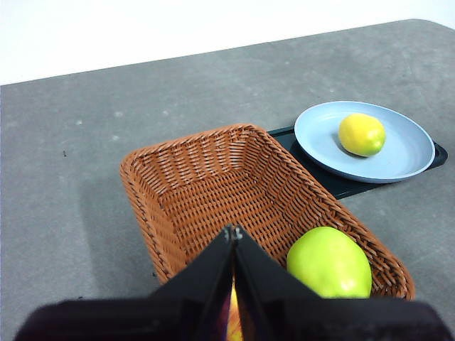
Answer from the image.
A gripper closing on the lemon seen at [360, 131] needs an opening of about 6.6 cm.
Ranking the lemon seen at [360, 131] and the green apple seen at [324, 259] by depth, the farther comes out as the lemon.
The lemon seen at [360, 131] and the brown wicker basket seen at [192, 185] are 24.7 cm apart.
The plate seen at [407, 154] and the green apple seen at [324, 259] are 30.4 cm apart.
